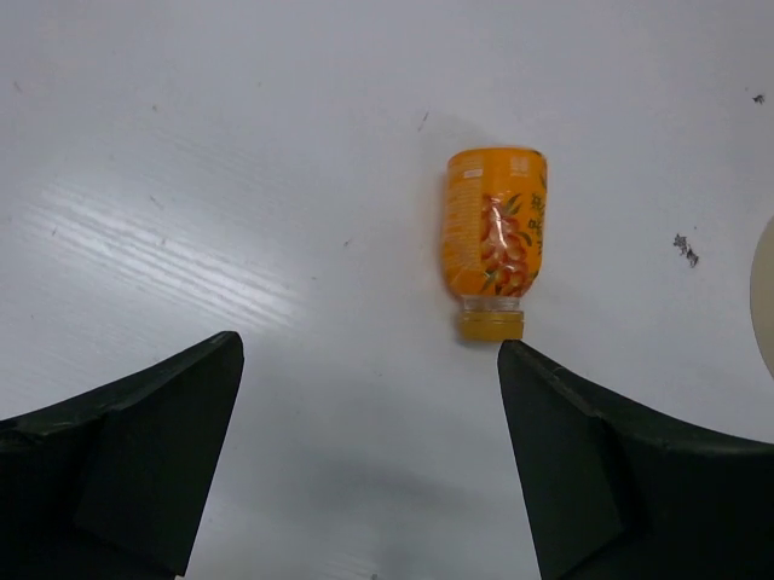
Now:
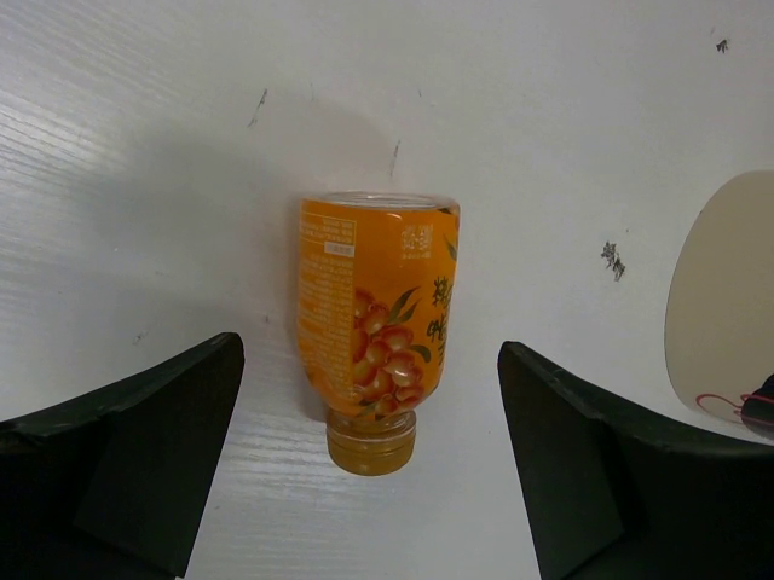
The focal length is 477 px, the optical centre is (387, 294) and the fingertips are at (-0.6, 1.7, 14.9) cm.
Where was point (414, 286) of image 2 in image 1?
[519, 193]
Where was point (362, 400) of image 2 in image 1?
[486, 269]
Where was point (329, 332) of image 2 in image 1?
[466, 226]
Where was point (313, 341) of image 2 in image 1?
[455, 238]
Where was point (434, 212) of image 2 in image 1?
[530, 151]
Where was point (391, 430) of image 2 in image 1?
[504, 310]
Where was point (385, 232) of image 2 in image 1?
[500, 159]
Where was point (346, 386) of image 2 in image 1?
[476, 258]
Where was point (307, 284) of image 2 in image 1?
[452, 203]
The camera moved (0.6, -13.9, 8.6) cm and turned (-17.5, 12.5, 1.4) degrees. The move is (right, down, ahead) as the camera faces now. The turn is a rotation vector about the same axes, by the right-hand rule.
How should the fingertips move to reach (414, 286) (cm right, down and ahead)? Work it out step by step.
Match in image 1: (519, 193)
Lens distortion: small
Corrected for the turn = (519, 193) rotated by (17.5, -12.5, -1.4) degrees = (416, 29)
Shift in y = 29 - 286 = -257 px
Pixels from centre = 29 - 294 = -265 px
Depth = (focal length * move down - pixels from centre * move ahead) / shift = (477 * (-13.9) - (-265) * 8.6) / (-257) = (-6630.3 - (-2279)) / (-257) = -4351.3 / (-257) = 16.9 cm
Right of the camera = (x - centre x) * depth / focal length = (414 - 387) * 16.9 / 477 = 1.0 cm
Down from the camera = (y - centre y) * depth / focal length = (286 - 294) * 16.9 / 477 = -0.3 cm
From the fingertips = (right, down, depth) - fingertips = (1.0, -0.3, 16.9) - (-0.6, 1.7, 14.9) = (1.6, -2.0, 2.0) cm
Between the fingers? no
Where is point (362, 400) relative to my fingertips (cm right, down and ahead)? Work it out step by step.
Match in image 1: (486, 269)
Lens distortion: small
Corrected for the turn = (486, 269) rotated by (17.5, -12.5, -1.4) degrees = (380, 116)
Shift in y = 116 - 400 = -284 px
Pixels from centre = 116 - 294 = -178 px
Depth = (focal length * move down - pixels from centre * move ahead) / shift = (477 * (-13.9) - (-178) * 8.6) / (-284) = (-6630.3 - (-1530.8)) / (-284) = -5099.5 / (-284) = 18.0 cm
Right of the camera = (x - centre x) * depth / focal length = (362 - 387) * 18.0 / 477 = -0.9 cm
Down from the camera = (y - centre y) * depth / focal length = (400 - 294) * 18.0 / 477 = 4.0 cm
From the fingertips = (right, down, depth) - fingertips = (-0.9, 4.0, 18.0) - (-0.6, 1.7, 14.9) = (-0.3, 2.3, 3.1) cm
Between the fingers? no
